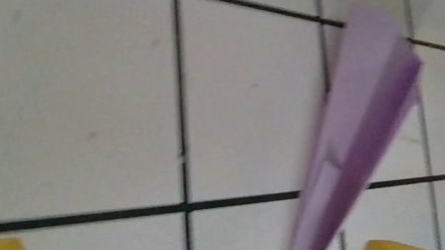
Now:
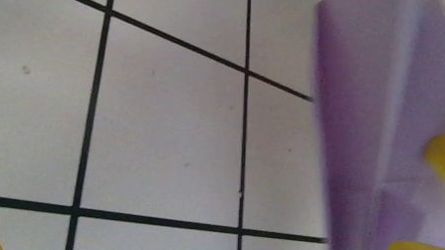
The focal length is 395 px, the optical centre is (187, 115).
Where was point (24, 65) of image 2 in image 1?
out of view
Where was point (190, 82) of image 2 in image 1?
[82, 18]
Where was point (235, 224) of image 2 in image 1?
[181, 199]
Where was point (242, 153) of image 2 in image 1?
[179, 104]
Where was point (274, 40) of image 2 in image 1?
out of view
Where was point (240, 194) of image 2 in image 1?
[181, 160]
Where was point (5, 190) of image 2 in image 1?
out of view
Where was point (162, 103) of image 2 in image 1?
[38, 56]
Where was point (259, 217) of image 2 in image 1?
[214, 183]
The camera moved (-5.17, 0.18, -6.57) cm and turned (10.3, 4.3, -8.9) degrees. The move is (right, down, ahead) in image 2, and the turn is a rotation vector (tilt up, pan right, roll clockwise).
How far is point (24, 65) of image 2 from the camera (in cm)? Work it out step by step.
In image 1: out of view, so can't triangulate
Estimated depth: about 17.0 cm
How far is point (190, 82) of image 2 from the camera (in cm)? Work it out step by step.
In image 1: (82, 18)
Lens distortion: small
Without the rotation = (82, 18) rotated by (-10.3, -4.3, 8.9) degrees = (64, 72)
Disparity in x = 64 - 190 = -126 px
Pixels from centre = 64 - 187 = -123 px
Depth = (focal length * move right - pixels from centre * move ahead) / disparity = (395 * (-5.17) - (-123) * (-6.57)) / (-126) = (-2042.15 - 808.11) / (-126) = -2850.26 / (-126) = 22.6 cm
